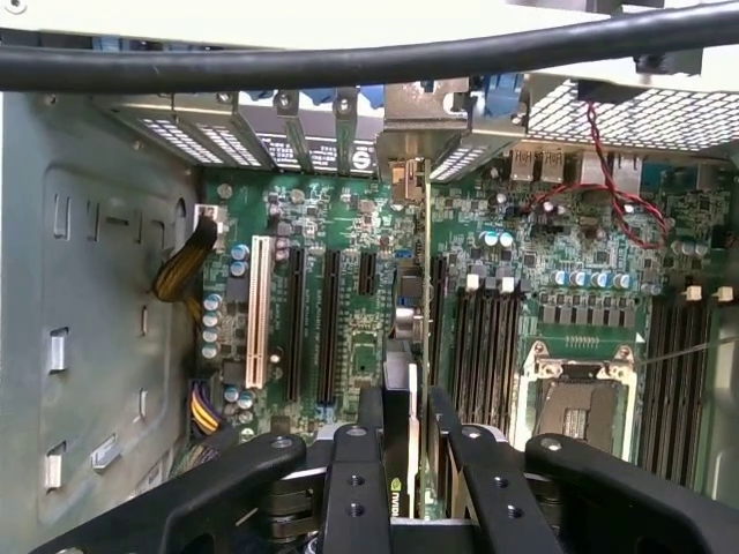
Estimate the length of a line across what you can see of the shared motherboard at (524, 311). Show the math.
Physical size ≈ 31.1 cm
Edge pixels: (203, 288), (709, 325)
Size in the image = √((709 - 203)² + (325 - 288)²) = 507 px
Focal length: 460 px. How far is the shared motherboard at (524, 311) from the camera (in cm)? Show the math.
Distance = focal length · physical size / size in the image = 460 · 31.1 / 507 = 28.2 cm
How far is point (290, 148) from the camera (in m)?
0.204
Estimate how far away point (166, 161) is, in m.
0.221
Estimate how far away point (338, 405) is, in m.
0.272
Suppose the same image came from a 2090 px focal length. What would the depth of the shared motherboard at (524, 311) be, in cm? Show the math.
Distance = focal length · physical size / size in the image = 2090 · 31.1 / 507 = 128.2 cm
